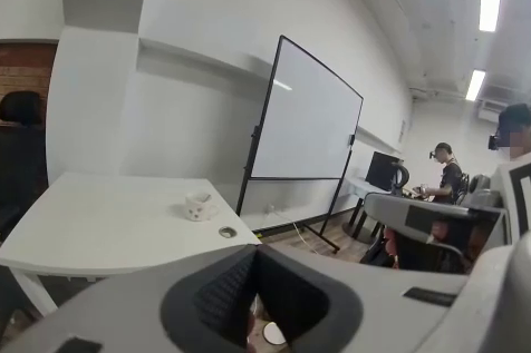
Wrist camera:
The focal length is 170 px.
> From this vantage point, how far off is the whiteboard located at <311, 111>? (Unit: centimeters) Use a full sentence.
Relative to the camera, the whiteboard located at <311, 111> sits at a depth of 113.1 centimeters.
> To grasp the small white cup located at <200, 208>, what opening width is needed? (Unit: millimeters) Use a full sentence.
The small white cup located at <200, 208> is approximately 111 millimeters in width.
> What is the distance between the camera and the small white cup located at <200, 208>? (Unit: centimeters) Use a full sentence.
Measured from the camera, the small white cup located at <200, 208> is 57.8 centimeters away.
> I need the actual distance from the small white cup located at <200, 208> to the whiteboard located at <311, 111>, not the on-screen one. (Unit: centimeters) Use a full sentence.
The whiteboard located at <311, 111> lies at a distance from the small white cup located at <200, 208> of about 99.7 centimeters.
